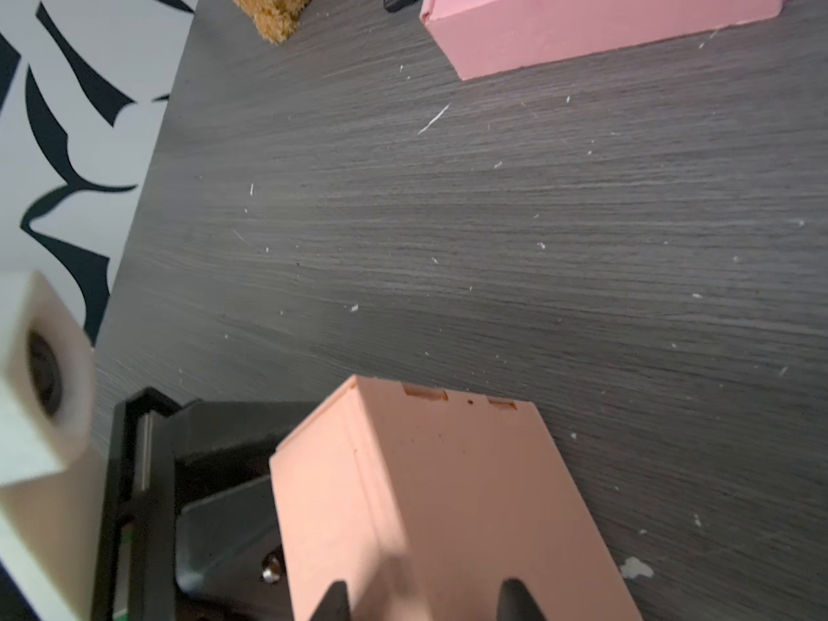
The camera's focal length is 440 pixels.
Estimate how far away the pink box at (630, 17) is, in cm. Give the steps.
True size ~ 15.1 cm
Edge pixels: (421, 17), (772, 17)
Size in the image = 772 - 421 = 351 px
Distance from the camera = focal length * true size / size in the image = 440 * 15.1 / 351 = 18.9 cm
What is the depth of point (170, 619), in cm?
11.1
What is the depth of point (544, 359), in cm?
19.7
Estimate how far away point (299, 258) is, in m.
0.32
